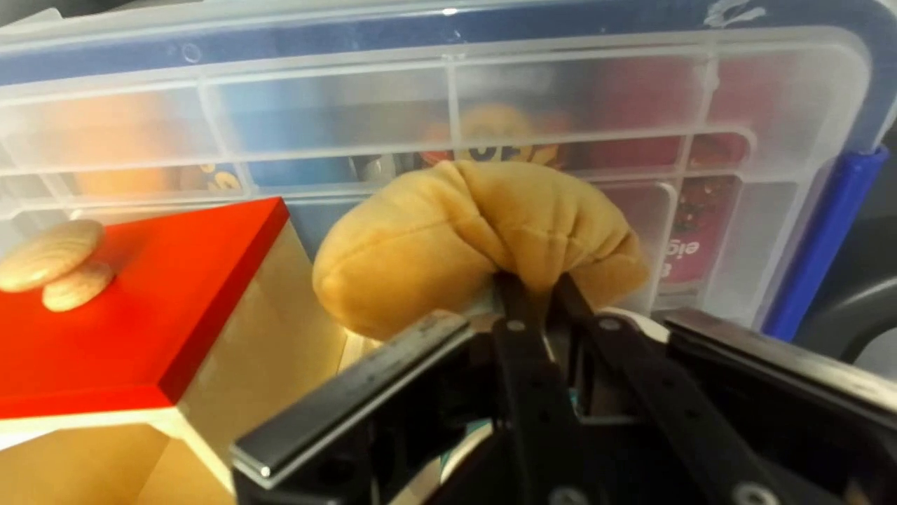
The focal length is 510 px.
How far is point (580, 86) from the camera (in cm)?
17.4
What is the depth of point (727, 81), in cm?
16.8
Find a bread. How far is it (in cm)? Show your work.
Location: (413, 245)
Edge pixels: (313, 266), (626, 219)
Span in pixels = √((626 − 313)² + (266 − 219)²) = 317 px
Actual span ≈ 9.8 cm
Distance from the camera = focal length × actual span / span in pixels = 510 × 9.8 / 317 = 15.8 cm
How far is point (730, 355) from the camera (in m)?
0.113
